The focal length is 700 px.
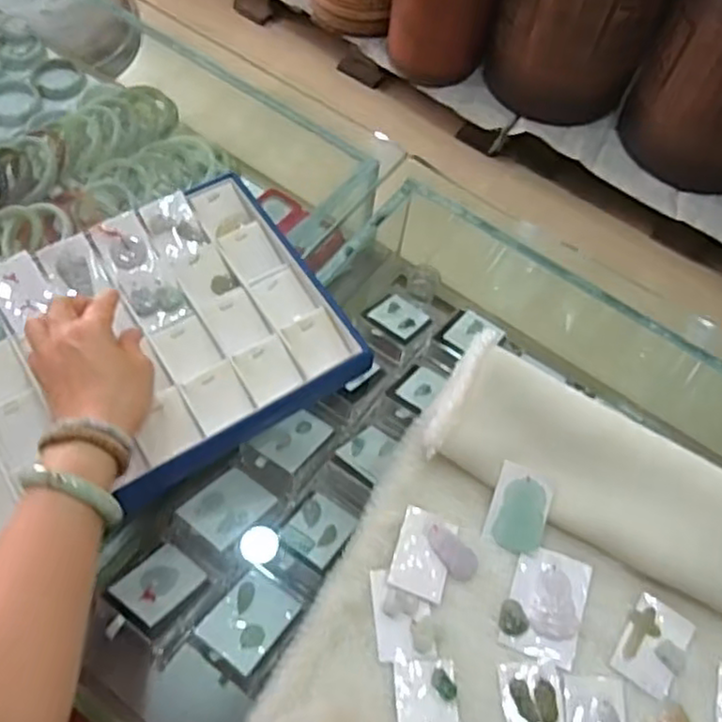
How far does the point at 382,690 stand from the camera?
484mm

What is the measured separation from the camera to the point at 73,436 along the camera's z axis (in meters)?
0.433

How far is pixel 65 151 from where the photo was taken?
30.50 inches

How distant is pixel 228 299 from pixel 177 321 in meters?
0.048

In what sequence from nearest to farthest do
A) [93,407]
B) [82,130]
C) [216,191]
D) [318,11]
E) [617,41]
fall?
[93,407]
[216,191]
[82,130]
[617,41]
[318,11]

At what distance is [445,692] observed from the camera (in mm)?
487

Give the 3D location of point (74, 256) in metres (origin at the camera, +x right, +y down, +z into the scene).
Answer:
(-0.251, -0.090, 0.604)

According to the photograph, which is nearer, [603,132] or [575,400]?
[575,400]

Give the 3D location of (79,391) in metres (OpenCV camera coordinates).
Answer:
(-0.190, 0.021, 0.465)

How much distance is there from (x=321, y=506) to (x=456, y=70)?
1540mm

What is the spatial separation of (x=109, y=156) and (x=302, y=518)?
18.61 inches

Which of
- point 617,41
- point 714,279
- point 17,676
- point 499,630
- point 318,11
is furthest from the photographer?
point 318,11

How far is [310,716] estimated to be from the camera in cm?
45.5

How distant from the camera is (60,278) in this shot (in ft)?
1.994

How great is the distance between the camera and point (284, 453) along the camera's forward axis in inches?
25.31

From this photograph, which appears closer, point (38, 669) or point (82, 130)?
point (38, 669)

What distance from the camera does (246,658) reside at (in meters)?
0.545

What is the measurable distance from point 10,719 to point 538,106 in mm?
1754

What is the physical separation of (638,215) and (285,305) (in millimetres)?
1439

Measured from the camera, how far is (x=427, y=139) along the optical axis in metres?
1.972

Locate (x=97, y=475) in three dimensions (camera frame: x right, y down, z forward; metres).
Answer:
(-0.166, 0.072, 0.433)

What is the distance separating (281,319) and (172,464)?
6.18 inches

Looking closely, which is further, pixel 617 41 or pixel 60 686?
pixel 617 41
